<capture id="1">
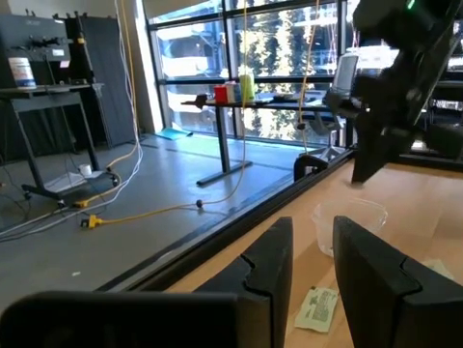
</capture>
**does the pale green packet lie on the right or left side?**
right

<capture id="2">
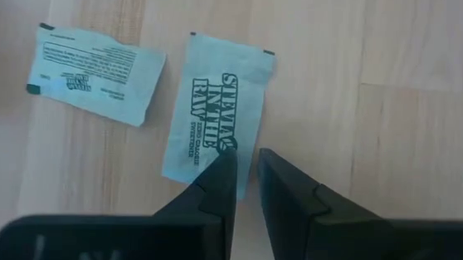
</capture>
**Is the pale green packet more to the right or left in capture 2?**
left

